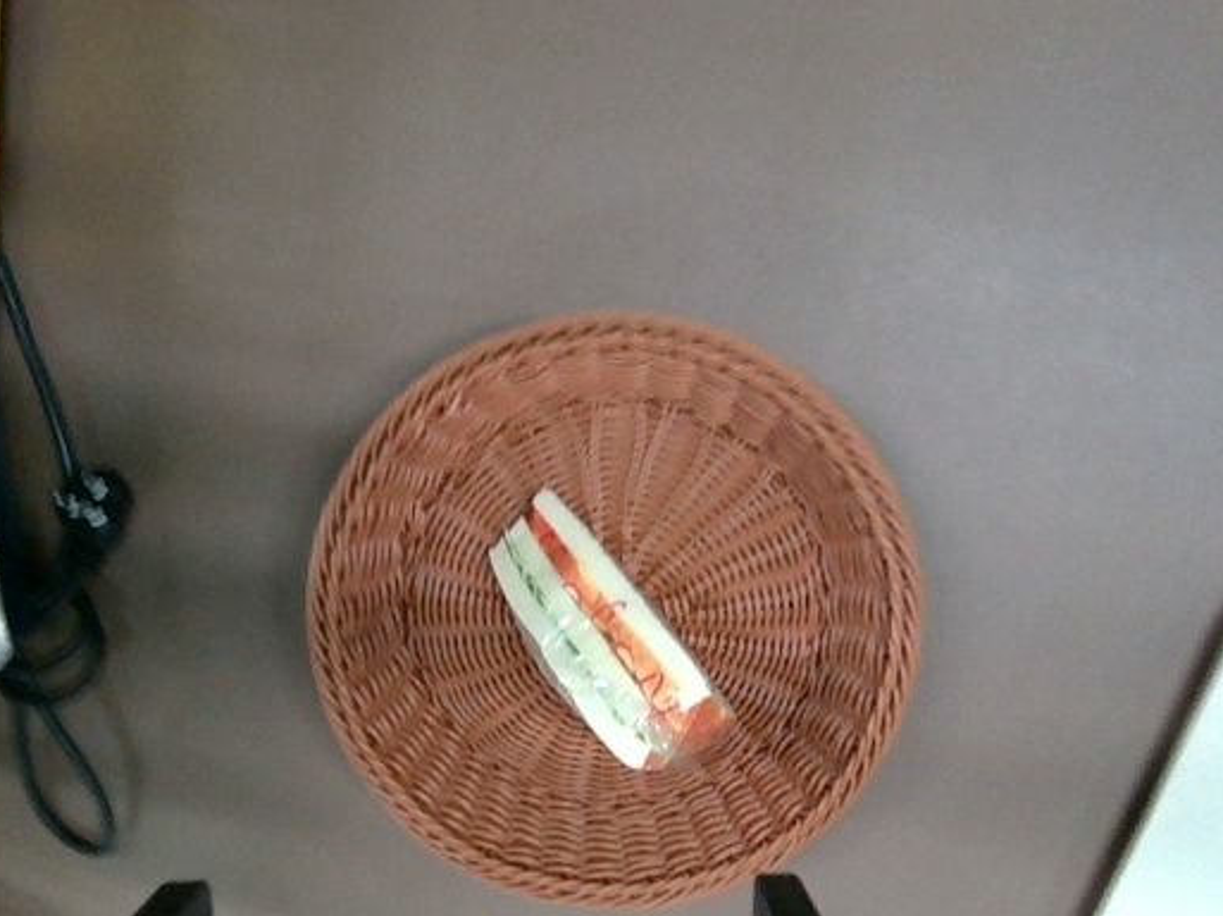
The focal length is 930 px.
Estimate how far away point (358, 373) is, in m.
0.47
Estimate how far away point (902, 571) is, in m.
0.43
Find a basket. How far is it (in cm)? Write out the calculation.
Pixel: (406, 716)
Edges: (306, 613), (919, 613)
Apparent size = 919 − 306 = 613 px
Real size ≈ 29.1 cm
Depth = focal length × real size ÷ apparent size = 930 × 29.1 ÷ 613 = 44.1 cm
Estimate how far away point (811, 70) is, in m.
0.43
